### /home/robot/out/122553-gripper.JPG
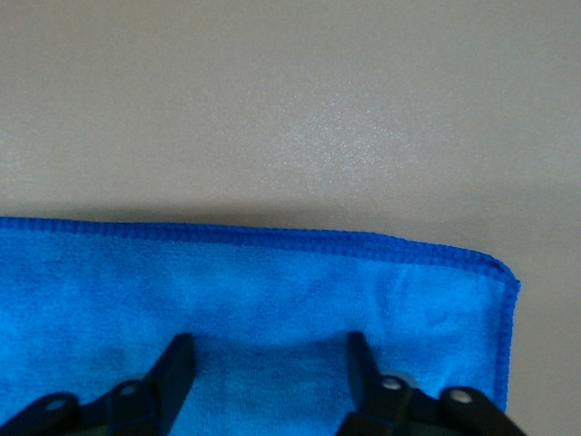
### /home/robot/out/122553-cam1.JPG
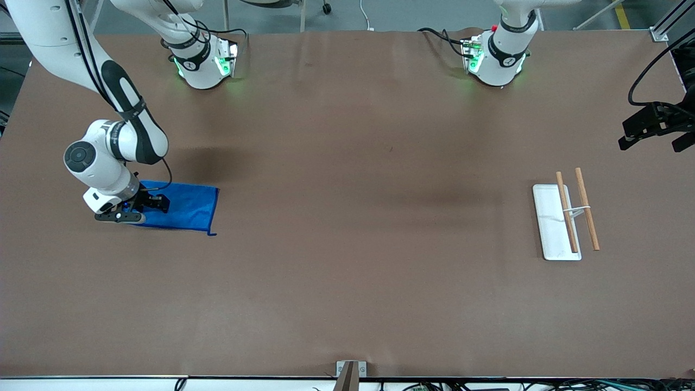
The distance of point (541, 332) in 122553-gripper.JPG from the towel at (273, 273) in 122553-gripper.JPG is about 4.8 inches.
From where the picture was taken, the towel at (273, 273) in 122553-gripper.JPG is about 5.6 inches away.
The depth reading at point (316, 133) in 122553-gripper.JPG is 5.7 inches.
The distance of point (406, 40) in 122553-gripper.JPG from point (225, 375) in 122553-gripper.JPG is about 6.2 inches.
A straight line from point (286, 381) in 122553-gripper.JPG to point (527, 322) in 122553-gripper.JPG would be 4.3 inches long.
